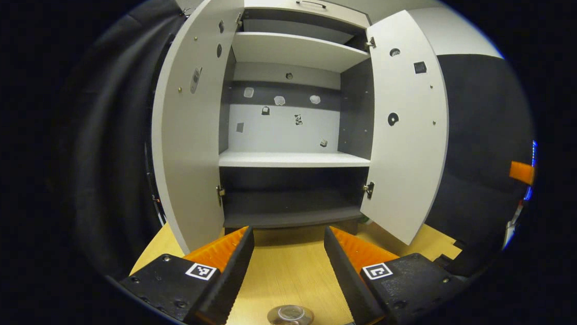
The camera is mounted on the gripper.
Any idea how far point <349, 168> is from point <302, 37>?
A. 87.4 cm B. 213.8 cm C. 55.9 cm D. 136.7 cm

C

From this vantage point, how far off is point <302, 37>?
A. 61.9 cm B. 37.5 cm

B

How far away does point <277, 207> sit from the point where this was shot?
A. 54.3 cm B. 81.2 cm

A

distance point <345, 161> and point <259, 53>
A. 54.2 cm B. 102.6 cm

A

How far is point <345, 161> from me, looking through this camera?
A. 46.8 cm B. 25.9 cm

A

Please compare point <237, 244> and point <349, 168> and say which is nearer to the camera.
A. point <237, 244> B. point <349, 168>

A

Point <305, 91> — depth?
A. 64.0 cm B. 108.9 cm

A

